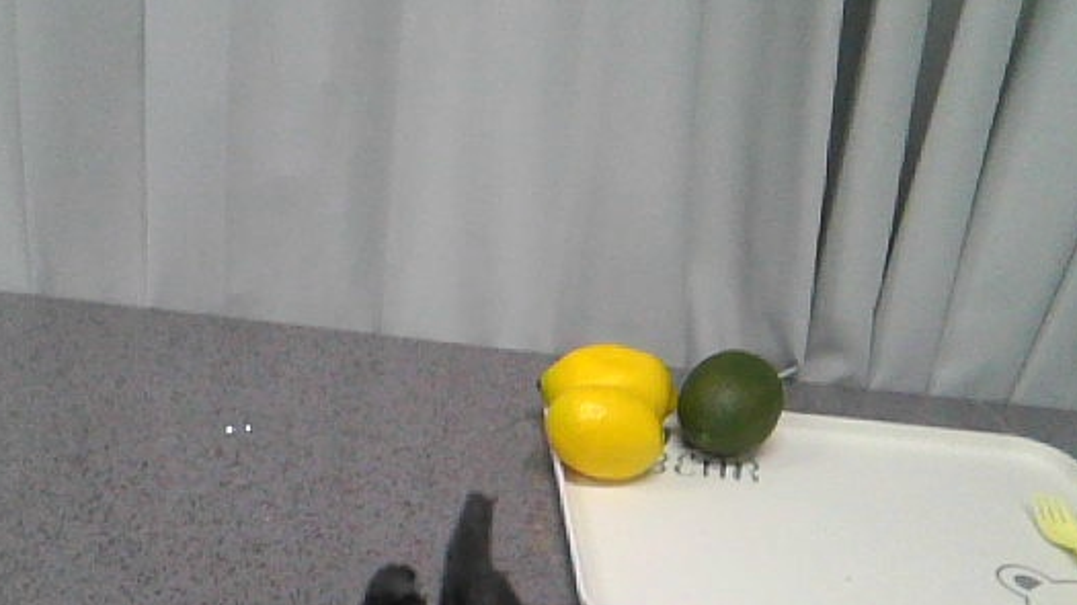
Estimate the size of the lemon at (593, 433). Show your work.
Actual span ≈ 7.2 cm
Edge pixels: (546, 433), (663, 433)
Span in the image = 663 - 546 = 117 px
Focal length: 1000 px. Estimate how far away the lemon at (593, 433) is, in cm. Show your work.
Distance = focal length · actual span / span in the image = 1000 · 7.2 / 117 = 61.5 cm
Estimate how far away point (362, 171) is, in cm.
75.1
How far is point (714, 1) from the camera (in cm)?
69.6
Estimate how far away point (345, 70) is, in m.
0.72
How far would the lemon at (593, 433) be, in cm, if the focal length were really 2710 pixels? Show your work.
Distance = focal length · actual span / span in the image = 2710 · 7.2 / 117 = 166.8 cm
